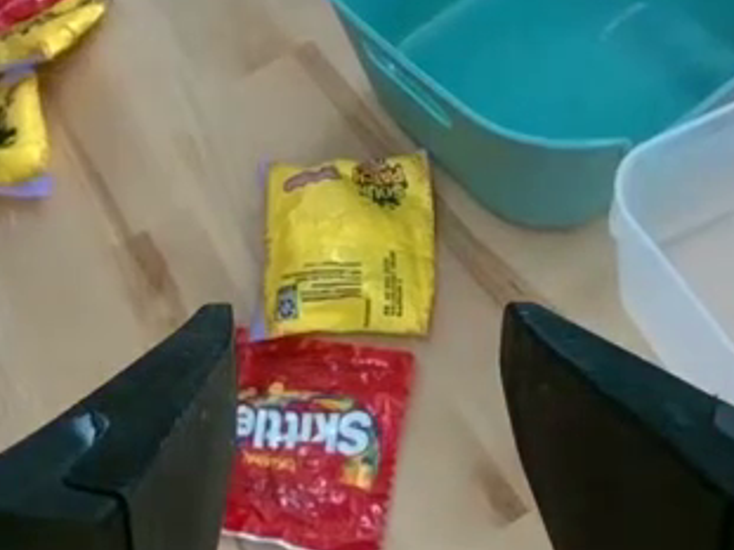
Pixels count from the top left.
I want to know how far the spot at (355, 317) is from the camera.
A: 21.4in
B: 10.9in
B
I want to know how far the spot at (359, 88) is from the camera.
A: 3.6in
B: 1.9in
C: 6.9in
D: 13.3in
D
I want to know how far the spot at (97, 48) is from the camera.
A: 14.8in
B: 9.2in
A
